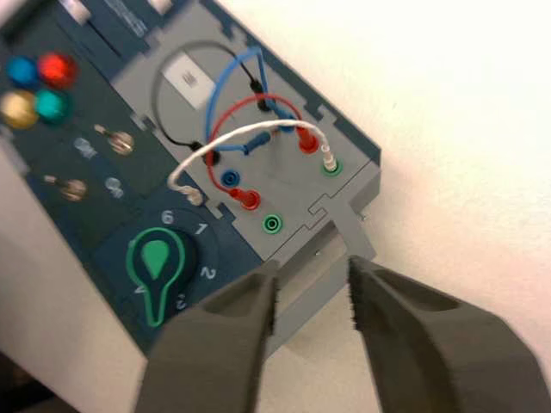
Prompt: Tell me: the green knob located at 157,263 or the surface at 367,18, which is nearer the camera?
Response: green knob located at 157,263

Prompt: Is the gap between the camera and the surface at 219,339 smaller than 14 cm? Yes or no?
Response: Yes.

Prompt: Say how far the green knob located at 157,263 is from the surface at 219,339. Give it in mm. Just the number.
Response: 184

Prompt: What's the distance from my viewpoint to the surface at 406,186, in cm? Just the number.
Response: 31.7

